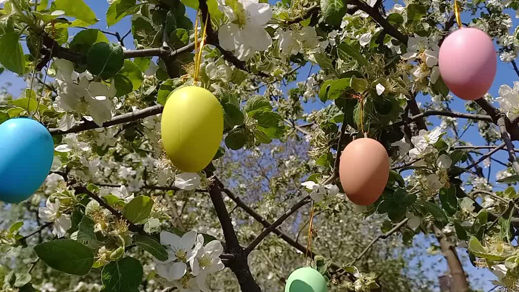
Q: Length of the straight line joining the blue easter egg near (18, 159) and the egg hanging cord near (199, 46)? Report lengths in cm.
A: 16.2
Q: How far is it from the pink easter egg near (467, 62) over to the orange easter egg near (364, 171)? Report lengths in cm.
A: 11.7
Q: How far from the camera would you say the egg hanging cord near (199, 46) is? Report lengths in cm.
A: 41.7
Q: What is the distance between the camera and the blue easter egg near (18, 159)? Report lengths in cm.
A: 38.3
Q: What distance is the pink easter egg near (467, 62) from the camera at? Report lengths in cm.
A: 41.5
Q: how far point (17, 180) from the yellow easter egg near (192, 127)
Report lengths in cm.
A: 14.0
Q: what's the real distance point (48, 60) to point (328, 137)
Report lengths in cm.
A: 28.2
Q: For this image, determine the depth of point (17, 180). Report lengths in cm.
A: 38.4
